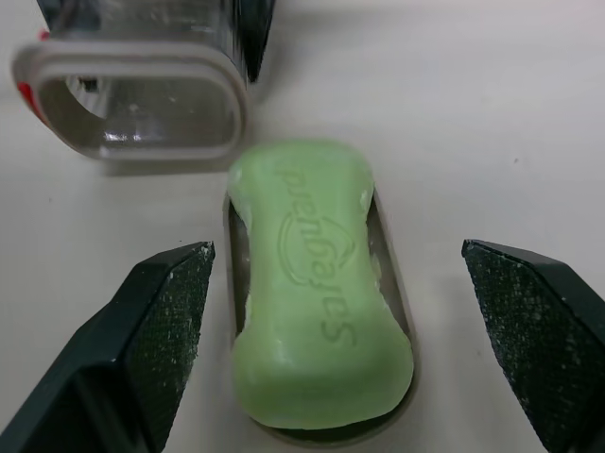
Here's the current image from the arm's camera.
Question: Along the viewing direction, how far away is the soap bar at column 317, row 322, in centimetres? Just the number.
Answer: 8.9

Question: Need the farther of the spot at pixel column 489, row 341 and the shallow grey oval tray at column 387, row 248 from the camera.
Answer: shallow grey oval tray at column 387, row 248

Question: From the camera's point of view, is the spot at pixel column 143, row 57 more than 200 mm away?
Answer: no

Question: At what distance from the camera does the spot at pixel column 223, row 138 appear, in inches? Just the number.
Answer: 5.3

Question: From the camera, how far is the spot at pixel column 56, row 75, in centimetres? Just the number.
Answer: 10.9

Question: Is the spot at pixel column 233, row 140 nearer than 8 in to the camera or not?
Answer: yes

